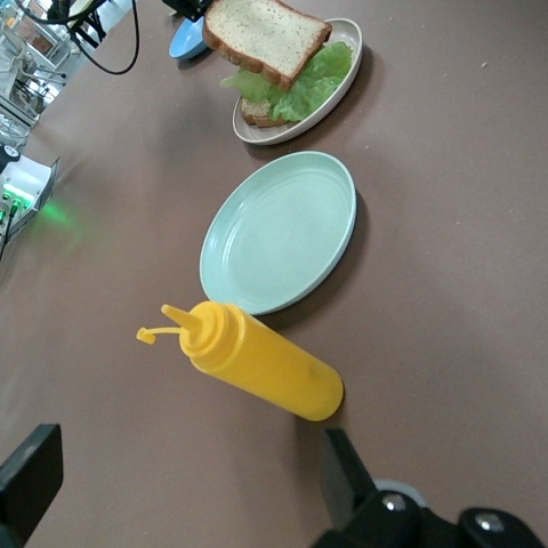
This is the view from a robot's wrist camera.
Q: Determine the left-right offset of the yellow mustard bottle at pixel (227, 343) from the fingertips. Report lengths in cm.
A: right by 1.4
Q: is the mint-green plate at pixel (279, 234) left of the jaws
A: no
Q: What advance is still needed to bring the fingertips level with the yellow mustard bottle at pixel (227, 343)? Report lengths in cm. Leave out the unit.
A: 11.0
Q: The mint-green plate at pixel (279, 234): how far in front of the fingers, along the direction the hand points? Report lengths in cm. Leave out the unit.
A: 33.0
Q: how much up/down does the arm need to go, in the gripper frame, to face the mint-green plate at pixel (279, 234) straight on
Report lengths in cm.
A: up by 6.7
